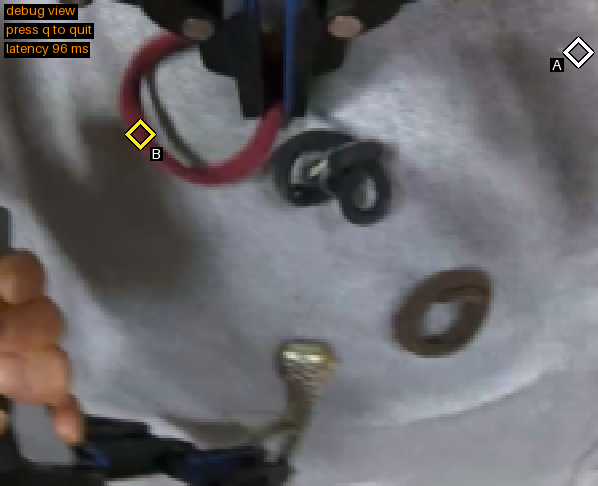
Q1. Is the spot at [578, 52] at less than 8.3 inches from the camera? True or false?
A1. true

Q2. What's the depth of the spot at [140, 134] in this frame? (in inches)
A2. Roughly 5.1 inches from the viewpoint.

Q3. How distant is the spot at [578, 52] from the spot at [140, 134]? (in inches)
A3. I'd say 6.1 inches.

